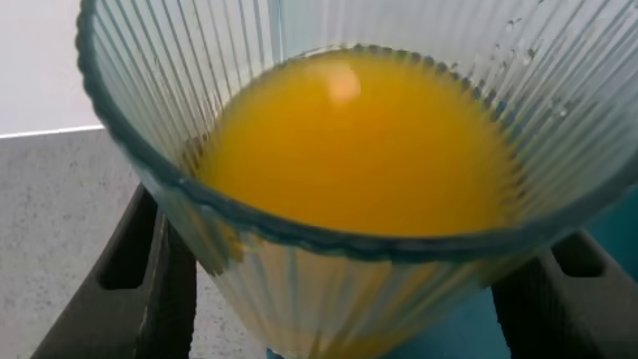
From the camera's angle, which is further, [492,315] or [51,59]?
[51,59]

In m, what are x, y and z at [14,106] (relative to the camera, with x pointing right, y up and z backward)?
(-0.361, 0.087, -0.477)

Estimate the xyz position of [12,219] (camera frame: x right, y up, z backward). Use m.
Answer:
(-0.337, -0.044, -0.445)

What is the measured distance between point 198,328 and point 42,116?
0.349 m

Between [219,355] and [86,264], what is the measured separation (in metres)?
0.170

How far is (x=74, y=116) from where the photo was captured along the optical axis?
48.4 centimetres

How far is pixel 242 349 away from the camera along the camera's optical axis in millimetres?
315

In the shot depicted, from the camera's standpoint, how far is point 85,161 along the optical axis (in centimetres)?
46.0

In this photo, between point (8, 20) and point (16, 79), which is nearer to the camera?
point (8, 20)

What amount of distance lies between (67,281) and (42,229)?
8.0cm

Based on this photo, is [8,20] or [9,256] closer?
[8,20]

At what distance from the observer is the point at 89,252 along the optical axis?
1.300ft

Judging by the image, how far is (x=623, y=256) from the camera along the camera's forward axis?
267 millimetres

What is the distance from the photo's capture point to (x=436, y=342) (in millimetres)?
284

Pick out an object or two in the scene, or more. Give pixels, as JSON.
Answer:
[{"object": "cup", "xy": [374, 130]}]

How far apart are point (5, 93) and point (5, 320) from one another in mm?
250

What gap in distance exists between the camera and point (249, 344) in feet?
1.036

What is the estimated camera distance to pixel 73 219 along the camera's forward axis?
0.422 meters
